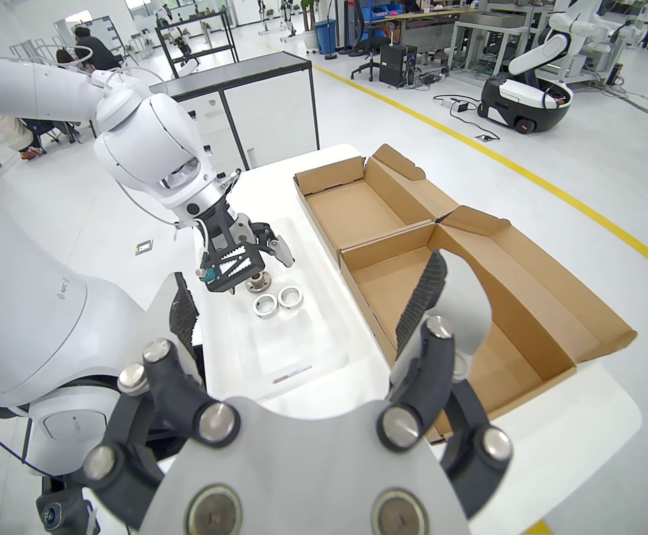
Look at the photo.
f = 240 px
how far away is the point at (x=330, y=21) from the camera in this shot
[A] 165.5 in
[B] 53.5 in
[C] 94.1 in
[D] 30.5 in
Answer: [A] 165.5 in
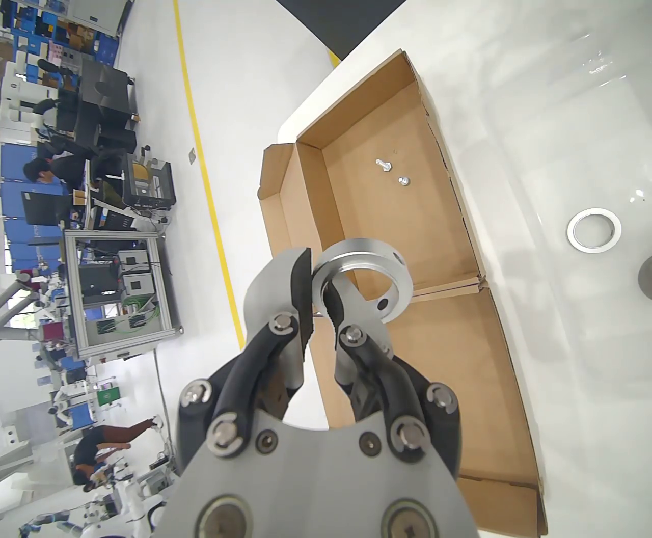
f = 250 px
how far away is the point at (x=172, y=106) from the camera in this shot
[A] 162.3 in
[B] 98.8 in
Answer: [B] 98.8 in
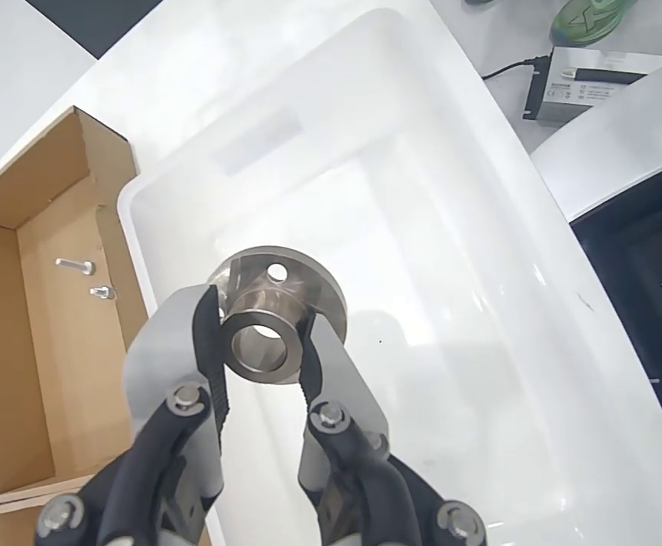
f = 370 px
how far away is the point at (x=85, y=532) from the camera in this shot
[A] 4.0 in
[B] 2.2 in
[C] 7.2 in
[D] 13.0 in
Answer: [B] 2.2 in
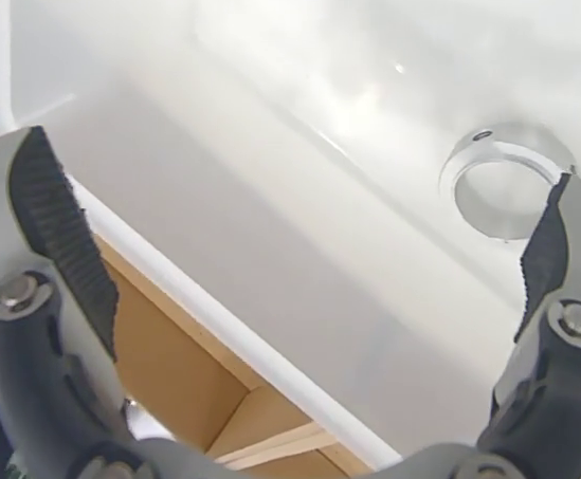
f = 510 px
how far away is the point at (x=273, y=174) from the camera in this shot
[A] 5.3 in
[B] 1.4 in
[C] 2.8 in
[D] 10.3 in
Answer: [D] 10.3 in
